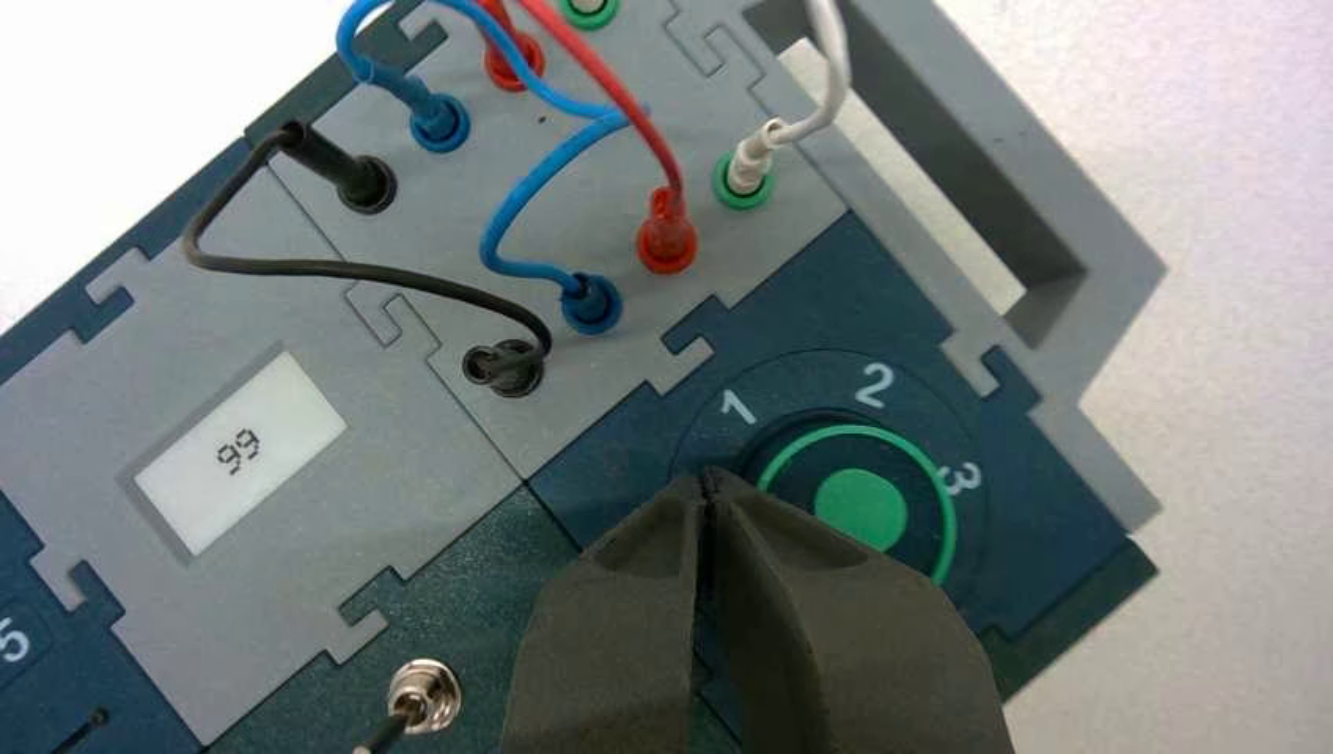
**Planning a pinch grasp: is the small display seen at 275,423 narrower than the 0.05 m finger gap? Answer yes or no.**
yes

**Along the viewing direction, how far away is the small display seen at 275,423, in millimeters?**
148 mm

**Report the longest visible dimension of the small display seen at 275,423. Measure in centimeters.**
4.5 cm

